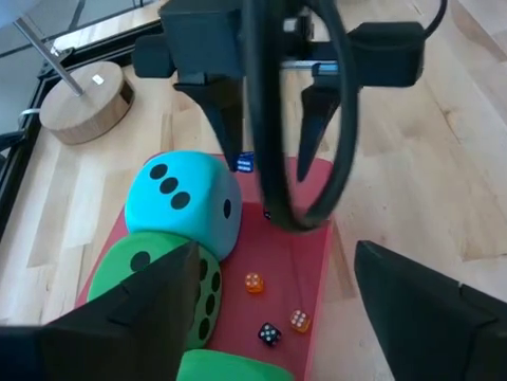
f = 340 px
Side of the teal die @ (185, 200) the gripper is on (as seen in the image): right
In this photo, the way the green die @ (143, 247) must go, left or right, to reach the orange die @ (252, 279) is right.
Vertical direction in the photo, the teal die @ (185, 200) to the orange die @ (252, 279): down.
